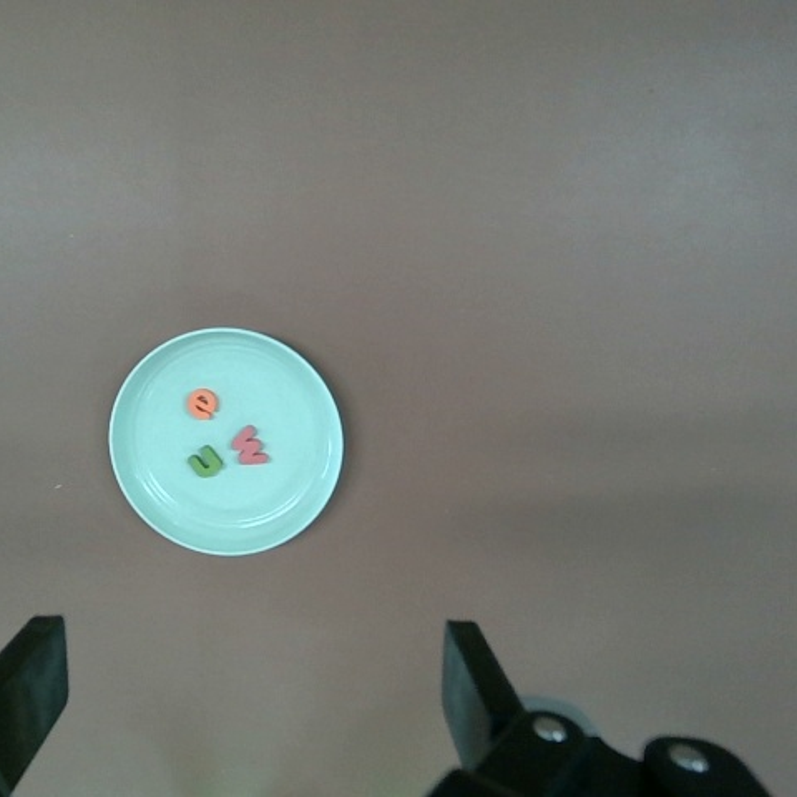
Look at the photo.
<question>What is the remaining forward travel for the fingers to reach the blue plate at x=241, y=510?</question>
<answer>0.406 meters.</answer>
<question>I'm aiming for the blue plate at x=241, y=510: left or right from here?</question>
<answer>Left.</answer>
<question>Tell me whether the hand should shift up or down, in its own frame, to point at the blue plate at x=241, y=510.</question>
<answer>Down.</answer>
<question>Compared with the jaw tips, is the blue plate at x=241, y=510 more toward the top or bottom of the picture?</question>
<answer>Top.</answer>
